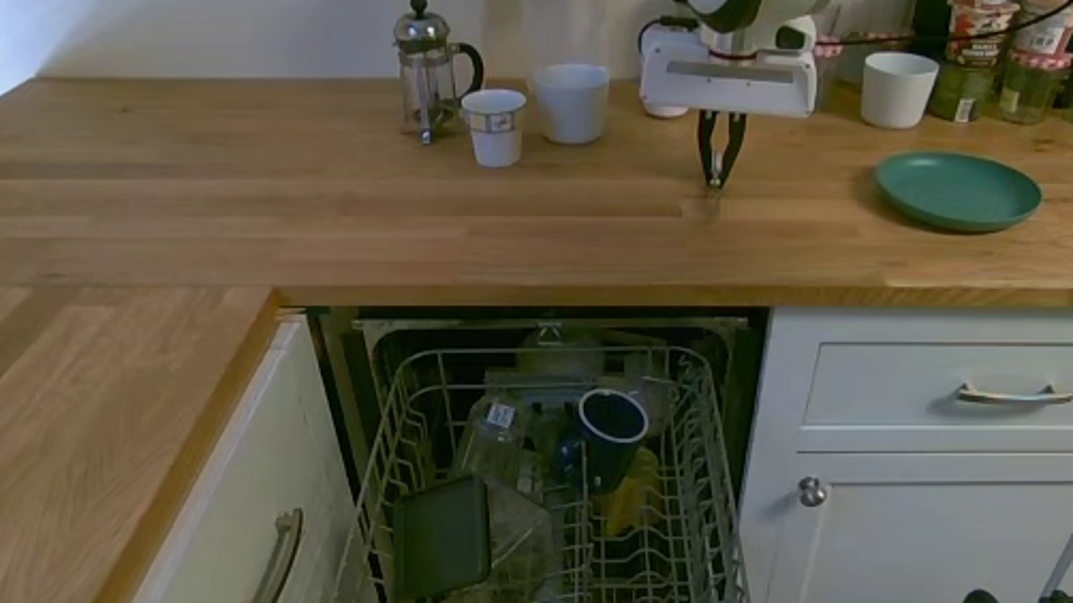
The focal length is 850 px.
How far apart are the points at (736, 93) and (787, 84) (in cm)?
5.7
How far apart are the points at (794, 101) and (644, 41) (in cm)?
18.2
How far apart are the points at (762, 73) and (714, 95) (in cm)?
5.6
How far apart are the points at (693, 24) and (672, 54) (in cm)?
3.8
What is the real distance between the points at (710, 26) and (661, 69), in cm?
17.0
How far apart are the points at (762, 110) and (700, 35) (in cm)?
11.2
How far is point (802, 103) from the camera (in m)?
0.954
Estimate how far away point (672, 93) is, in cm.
97.2
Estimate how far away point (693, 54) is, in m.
0.941
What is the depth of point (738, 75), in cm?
95.0
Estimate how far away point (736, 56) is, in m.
0.925
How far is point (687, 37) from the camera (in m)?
0.944
